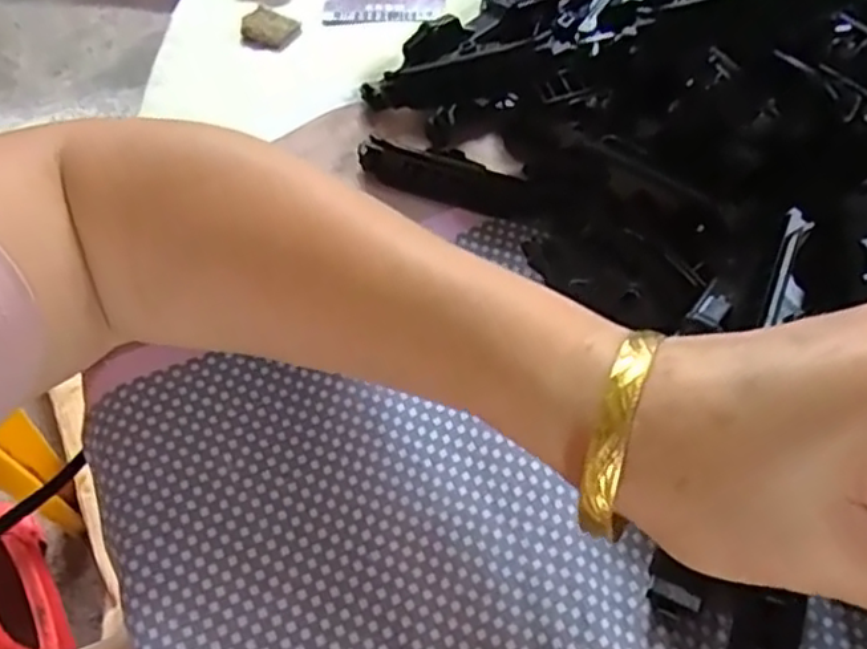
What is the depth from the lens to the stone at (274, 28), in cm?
40.3
